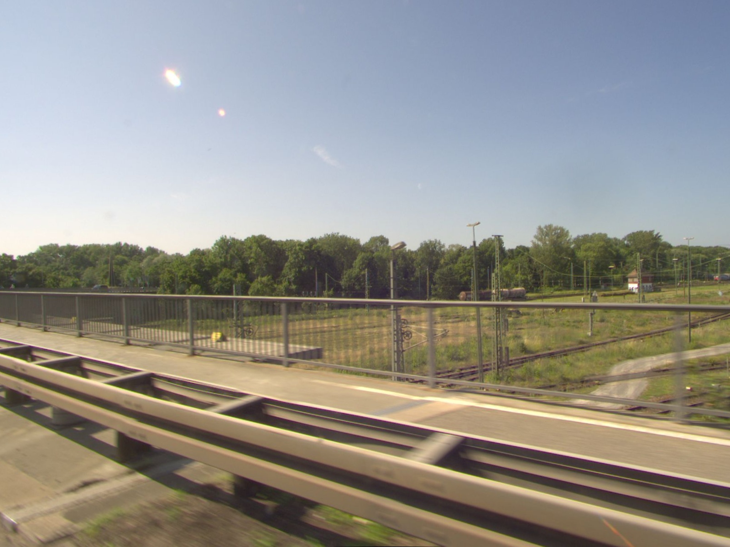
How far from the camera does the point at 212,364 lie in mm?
6801

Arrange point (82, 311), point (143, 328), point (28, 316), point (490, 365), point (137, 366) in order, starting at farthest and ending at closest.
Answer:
1. point (490, 365)
2. point (28, 316)
3. point (82, 311)
4. point (143, 328)
5. point (137, 366)

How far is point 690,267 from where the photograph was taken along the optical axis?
52.1 meters

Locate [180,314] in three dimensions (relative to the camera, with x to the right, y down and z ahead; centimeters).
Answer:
(-328, 70, 814)

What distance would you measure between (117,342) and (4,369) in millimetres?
5094

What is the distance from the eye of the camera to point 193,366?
22.2ft

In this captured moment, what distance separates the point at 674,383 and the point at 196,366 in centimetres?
4062

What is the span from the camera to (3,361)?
435cm

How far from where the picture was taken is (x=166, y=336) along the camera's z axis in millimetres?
8385

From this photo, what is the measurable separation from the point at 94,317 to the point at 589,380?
3865cm

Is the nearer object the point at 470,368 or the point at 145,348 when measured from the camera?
the point at 145,348

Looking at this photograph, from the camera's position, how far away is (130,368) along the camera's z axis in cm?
673

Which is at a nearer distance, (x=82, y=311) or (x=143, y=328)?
(x=143, y=328)

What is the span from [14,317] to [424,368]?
35.8m

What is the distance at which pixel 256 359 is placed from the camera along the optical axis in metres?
7.07

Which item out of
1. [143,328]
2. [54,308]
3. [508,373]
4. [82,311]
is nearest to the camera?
[143,328]

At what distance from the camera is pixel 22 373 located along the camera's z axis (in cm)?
427

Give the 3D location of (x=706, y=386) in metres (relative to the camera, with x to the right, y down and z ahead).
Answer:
(27.61, 8.80, 34.75)

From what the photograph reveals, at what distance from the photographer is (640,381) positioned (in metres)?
36.7

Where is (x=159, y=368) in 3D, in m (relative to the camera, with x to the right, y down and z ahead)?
(-2.98, 1.34, 6.65)

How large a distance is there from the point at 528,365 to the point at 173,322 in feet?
128

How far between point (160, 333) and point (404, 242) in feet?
33.9

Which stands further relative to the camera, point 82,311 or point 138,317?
point 82,311
